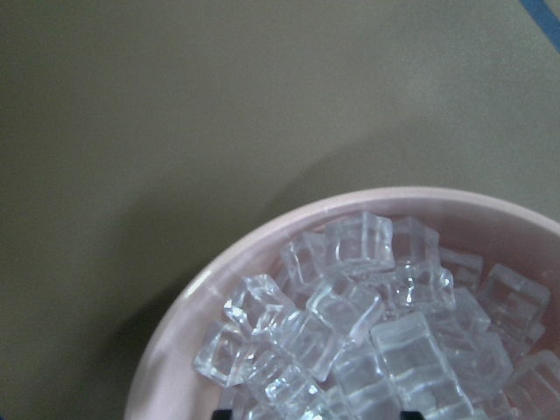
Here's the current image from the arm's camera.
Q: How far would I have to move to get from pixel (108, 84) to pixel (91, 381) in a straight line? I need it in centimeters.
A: Roughly 17.6 cm
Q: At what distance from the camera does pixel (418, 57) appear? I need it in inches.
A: Roughly 8.8 in
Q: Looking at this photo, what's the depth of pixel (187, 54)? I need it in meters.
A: Roughly 0.230 m
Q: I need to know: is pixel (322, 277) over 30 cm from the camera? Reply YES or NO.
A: NO
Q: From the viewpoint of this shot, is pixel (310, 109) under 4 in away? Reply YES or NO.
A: NO
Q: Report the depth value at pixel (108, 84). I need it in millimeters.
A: Roughly 233 mm
